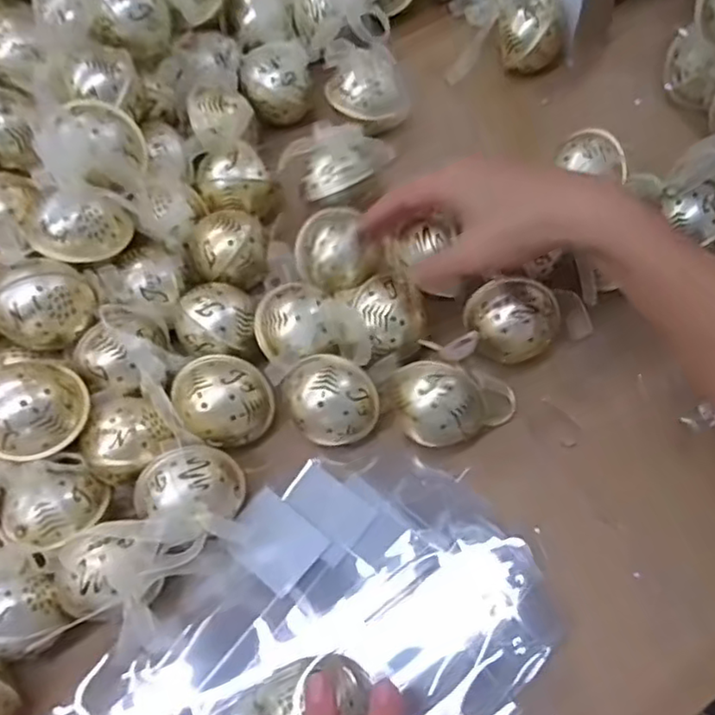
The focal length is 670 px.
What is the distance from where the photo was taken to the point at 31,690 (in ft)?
1.318

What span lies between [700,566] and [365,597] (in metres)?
0.200

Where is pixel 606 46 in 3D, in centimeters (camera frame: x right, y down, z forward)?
(21.2, -26.0, 57.6)

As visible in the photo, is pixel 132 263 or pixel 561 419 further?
pixel 132 263

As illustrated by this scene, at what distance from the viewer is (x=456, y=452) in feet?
1.445

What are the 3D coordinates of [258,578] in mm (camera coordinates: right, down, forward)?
(-59, 135, 405)

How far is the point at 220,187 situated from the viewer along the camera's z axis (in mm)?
498

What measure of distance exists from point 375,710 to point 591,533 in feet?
0.577

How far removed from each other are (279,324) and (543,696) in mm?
280

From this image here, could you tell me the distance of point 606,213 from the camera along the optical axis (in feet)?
1.121

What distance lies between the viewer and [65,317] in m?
0.425

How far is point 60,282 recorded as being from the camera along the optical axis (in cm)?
42.7

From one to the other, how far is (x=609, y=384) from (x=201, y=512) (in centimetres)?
26.4

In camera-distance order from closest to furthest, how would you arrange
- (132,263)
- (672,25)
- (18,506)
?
(18,506)
(132,263)
(672,25)

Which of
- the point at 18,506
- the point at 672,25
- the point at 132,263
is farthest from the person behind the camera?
the point at 672,25

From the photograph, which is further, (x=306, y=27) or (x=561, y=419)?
(x=306, y=27)

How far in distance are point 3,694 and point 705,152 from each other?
20.57 inches

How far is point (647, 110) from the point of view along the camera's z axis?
55.4 cm

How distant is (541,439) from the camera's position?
42.5cm

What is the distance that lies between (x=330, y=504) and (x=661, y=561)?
8.17 inches

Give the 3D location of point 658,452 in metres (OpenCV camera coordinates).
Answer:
(0.184, 0.058, 0.388)

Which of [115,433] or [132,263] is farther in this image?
[132,263]

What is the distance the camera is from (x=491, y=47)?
56.1 cm
